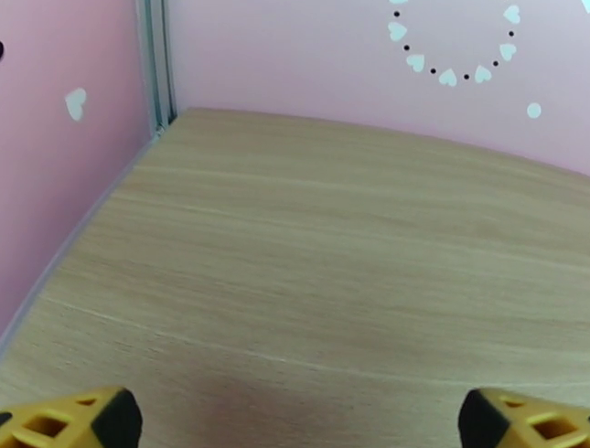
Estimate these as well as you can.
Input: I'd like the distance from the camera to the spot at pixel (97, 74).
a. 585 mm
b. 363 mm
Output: b
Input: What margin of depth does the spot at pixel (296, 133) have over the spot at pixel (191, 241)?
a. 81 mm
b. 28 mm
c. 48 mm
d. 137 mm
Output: d
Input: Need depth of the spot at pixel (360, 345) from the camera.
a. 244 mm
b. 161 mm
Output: a
